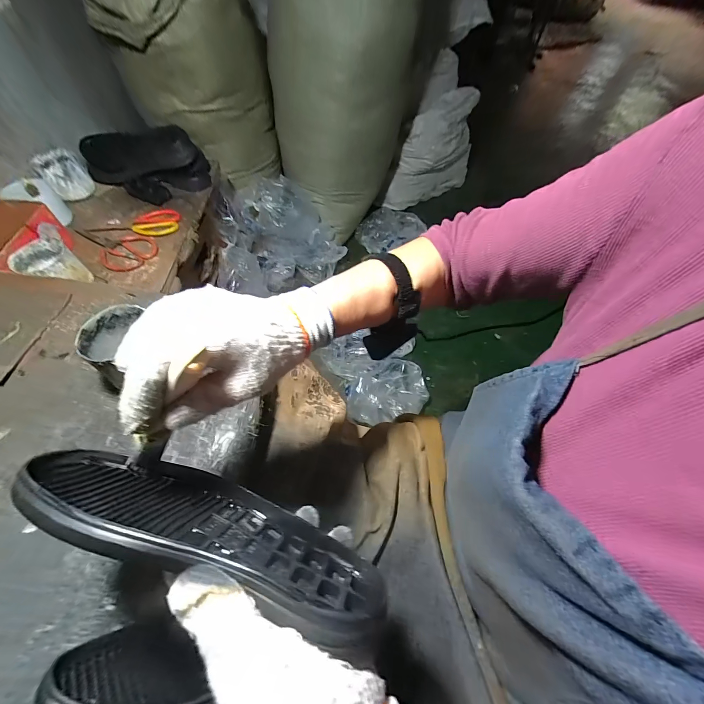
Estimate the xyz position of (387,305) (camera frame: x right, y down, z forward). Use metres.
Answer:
(0.037, -0.048, 0.315)

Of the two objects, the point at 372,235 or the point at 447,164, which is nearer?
the point at 372,235

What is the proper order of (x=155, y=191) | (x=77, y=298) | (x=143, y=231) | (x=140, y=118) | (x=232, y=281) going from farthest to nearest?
(x=140, y=118), (x=232, y=281), (x=155, y=191), (x=143, y=231), (x=77, y=298)

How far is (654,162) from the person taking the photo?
170 mm

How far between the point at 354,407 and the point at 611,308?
0.762 m

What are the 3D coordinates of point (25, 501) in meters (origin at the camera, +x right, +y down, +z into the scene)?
(-0.205, 0.094, 0.189)

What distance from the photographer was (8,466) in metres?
0.374

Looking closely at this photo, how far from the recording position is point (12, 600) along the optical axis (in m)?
0.308

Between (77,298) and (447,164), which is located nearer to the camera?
(77,298)

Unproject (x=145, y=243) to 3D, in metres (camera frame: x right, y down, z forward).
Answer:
(-0.467, -0.247, 0.682)

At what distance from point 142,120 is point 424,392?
4.662 feet

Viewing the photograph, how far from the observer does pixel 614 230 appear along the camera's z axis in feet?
0.640

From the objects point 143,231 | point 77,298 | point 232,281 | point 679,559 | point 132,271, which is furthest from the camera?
point 232,281

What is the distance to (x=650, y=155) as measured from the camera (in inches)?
6.76

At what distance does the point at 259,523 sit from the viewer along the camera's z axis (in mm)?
243

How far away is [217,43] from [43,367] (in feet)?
3.648

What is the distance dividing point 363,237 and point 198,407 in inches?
56.52

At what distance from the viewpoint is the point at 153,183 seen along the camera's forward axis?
2.561 ft

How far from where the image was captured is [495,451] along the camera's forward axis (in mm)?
221

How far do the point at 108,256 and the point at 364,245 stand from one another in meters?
1.099

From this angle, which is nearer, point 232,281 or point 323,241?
point 232,281

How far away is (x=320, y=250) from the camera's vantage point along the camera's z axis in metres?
1.342

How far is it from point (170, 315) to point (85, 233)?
69.3cm
